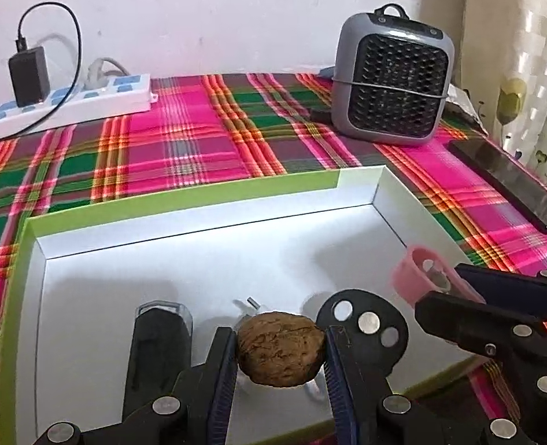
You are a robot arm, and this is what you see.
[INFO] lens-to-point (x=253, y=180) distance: 8.6 inches.
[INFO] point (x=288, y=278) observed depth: 8.1 inches.
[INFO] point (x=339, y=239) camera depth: 9.3 inches.
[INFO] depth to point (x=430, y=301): 5.1 inches.
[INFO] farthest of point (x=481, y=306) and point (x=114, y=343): Point (x=114, y=343).
